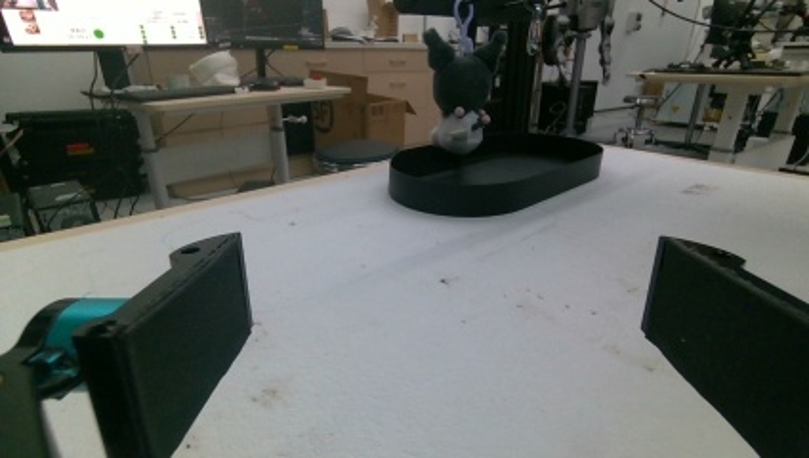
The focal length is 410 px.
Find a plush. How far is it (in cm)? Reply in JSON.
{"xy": [462, 71], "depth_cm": 43.7}
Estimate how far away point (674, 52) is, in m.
4.04
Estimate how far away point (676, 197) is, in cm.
42.0
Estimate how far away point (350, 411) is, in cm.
16.7
